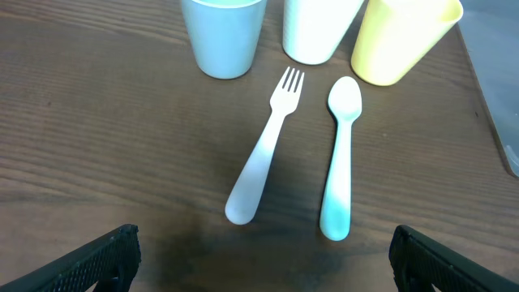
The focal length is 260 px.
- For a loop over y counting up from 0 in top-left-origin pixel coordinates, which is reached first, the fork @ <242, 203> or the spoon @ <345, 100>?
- the spoon
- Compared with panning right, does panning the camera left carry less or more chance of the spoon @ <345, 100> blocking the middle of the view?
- less
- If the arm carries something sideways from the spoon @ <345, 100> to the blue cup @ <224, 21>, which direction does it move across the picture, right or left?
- left
